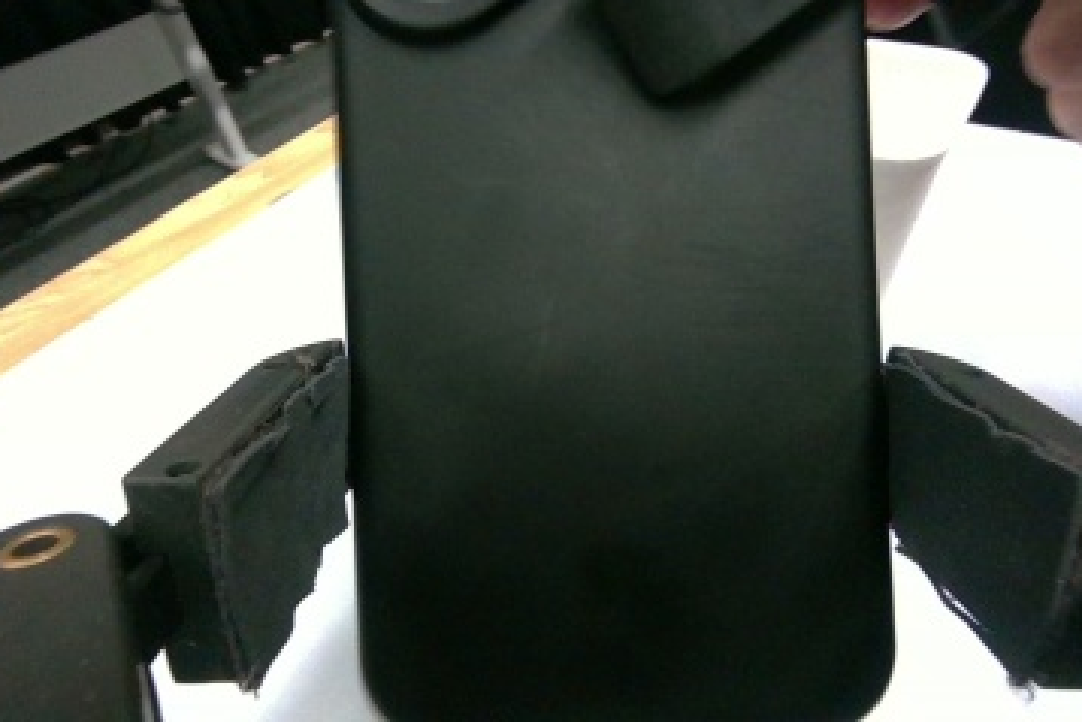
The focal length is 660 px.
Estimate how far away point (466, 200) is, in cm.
9.0
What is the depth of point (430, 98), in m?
0.09
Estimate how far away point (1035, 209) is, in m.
0.35
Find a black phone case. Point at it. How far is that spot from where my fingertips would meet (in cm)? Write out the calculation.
Where the fingertips would meet: pixel (605, 404), depth: about 11.4 cm
Black phone case: pixel (618, 409), depth: about 9.0 cm
Forward = object depth - fingertip depth = 9.0 - 11.4 = -2.4 cm
Right of the fingertips: about 0.0 cm
Down from the fingertips: about -0.1 cm
Total distance = sqrt(forward^2 + right^2 + down^2) = sqrt((-2.4)^2 + 0.0^2 + (-0.1)^2) = 2.4 cm
